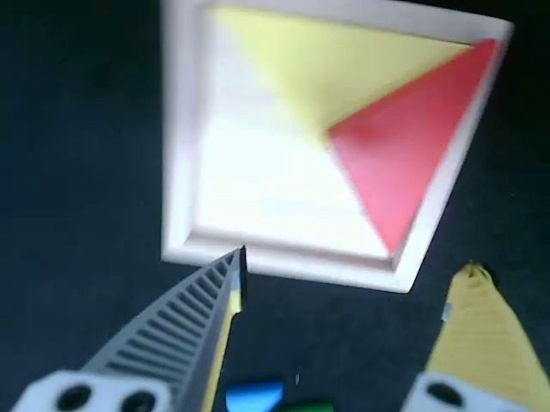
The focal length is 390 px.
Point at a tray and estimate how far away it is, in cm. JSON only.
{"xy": [176, 172], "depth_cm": 17.2}
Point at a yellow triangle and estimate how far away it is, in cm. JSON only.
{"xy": [344, 69], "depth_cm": 15.0}
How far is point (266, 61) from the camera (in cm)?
14.9
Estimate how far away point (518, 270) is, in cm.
19.5
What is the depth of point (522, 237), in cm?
18.7
